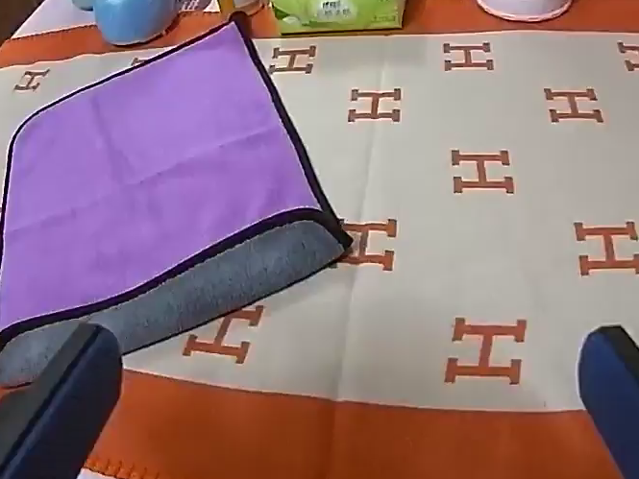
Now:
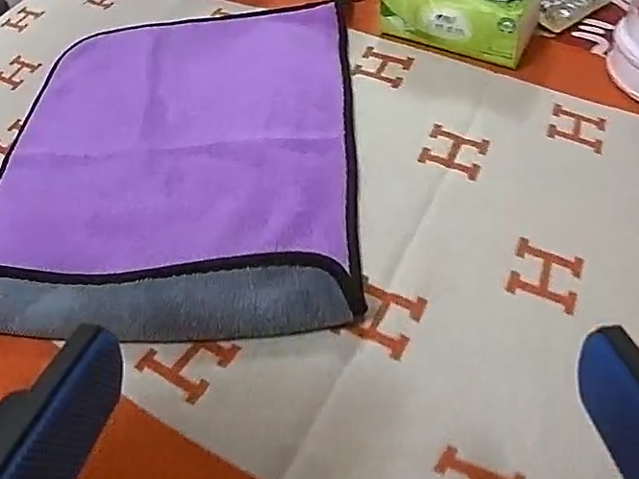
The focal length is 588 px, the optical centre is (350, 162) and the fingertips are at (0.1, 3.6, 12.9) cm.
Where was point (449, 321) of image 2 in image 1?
[419, 230]
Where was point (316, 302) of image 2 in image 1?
[311, 247]
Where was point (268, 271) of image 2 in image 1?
[264, 236]
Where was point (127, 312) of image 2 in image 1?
[162, 313]
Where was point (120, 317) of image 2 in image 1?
[157, 320]
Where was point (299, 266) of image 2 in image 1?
[287, 224]
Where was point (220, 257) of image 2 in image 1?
[221, 240]
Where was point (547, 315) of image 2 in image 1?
[494, 200]
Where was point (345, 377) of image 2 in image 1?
[355, 297]
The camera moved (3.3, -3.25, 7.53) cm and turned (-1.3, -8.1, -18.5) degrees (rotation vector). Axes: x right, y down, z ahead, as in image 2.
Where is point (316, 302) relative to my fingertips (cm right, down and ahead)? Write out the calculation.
In image 1: (311, 247)
Lens distortion: small
Without the rotation = (311, 247) rotated by (1.3, 8.1, 18.5) degrees = (370, 230)
Disparity in y = 230 - 302 = -72 px
Pixels from centre = 230 - 162 = 68 px
Depth = (focal length · move down - pixels from centre · move ahead) / disparity = (588 · (-3.25) - 68 · 7.53) / (-72) = (-1911 - 512.04) / (-72) = -2423.04 / (-72) = 33.7 cm
Right of the camera = (x - centre x) · depth / focal length = (316 - 350) · 33.7 / 588 = -1.9 cm
Down from the camera = (y - centre y) · depth / focal length = (302 - 162) · 33.7 / 588 = 8.0 cm
From the fingertips = (right, down, depth) - fingertips = (-1.9, 8.0, 33.7) - (0.1, 3.6, 12.9) = (-2.0, 4.4, 20.8) cm
Between the fingers? no
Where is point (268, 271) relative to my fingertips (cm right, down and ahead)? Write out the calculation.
In image 1: (264, 236)
Lens distortion: small
Without the rotation = (264, 236) rotated by (1.3, 8.1, 18.5) degrees = (330, 204)
Disparity in y = 204 - 271 = -67 px
Pixels from centre = 204 - 162 = 42 px
Depth = (focal length · move down - pixels from centre · move ahead) / disparity = (588 · (-3.25) - 42 · 7.53) / (-67) = (-1911 - 316.26) / (-67) = -2227.26 / (-67) = 33.2 cm
Right of the camera = (x - centre x) · depth / focal length = (268 - 350) · 33.2 / 588 = -4.6 cm
Down from the camera = (y - centre y) · depth / focal length = (271 - 162) · 33.2 / 588 = 6.2 cm
From the fingertips = (right, down, depth) - fingertips = (-4.6, 6.2, 33.2) - (0.1, 3.6, 12.9) = (-4.7, 2.6, 20.3) cm
Between the fingers? no
